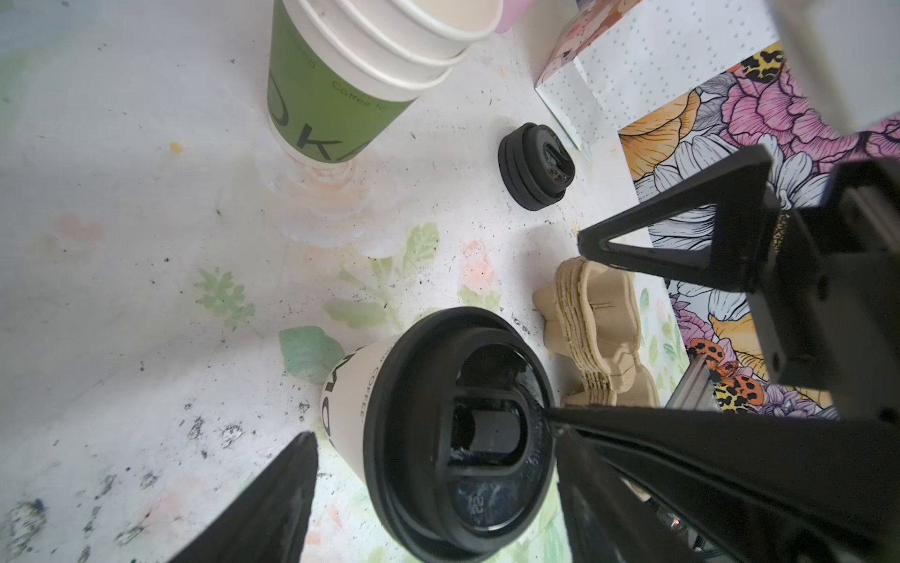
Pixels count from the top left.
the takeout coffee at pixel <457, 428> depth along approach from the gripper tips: 0.5 in
